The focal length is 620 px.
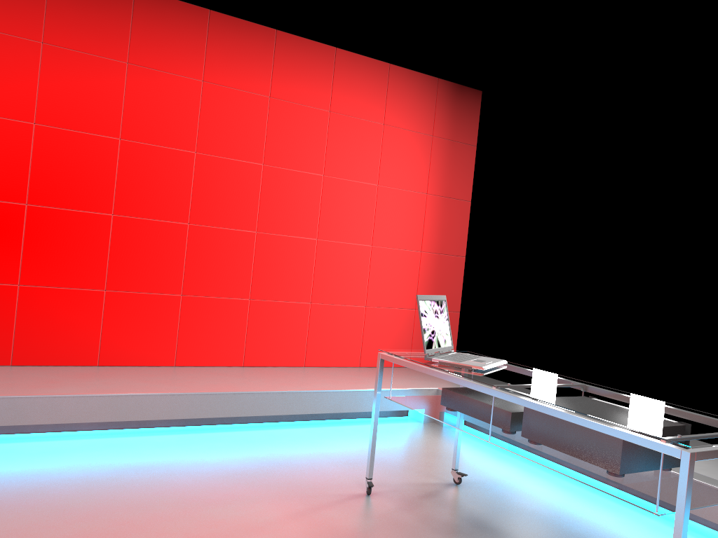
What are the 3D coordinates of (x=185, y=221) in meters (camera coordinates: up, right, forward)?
(0.33, -1.20, 4.32)

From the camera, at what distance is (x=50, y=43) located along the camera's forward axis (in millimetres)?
3840

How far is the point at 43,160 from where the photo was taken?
385cm

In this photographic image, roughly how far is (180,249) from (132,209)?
41 cm

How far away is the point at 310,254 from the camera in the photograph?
15.8 feet

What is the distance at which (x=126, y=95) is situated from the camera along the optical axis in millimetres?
4078

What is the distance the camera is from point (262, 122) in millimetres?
4559

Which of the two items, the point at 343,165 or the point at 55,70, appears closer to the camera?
the point at 55,70

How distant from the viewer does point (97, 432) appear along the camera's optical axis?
349 centimetres

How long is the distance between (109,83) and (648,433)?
3719mm

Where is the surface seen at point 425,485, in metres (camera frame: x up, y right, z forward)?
(-1.10, 0.34, 3.15)

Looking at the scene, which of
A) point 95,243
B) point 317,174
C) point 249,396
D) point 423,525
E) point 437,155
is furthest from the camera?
point 437,155

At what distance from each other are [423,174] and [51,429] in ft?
11.1

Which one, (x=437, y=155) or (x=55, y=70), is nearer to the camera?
(x=55, y=70)

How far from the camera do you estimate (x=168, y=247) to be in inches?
168

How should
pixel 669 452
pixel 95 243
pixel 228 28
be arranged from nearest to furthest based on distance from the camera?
pixel 669 452 → pixel 95 243 → pixel 228 28

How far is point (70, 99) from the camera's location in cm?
391

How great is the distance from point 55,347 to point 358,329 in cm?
222

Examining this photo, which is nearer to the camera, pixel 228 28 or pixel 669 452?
pixel 669 452

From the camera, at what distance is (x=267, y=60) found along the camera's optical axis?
4.55m

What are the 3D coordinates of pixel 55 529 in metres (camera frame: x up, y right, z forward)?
(-0.96, -1.12, 2.29)

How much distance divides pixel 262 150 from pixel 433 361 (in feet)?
8.18

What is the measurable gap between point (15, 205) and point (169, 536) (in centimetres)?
246
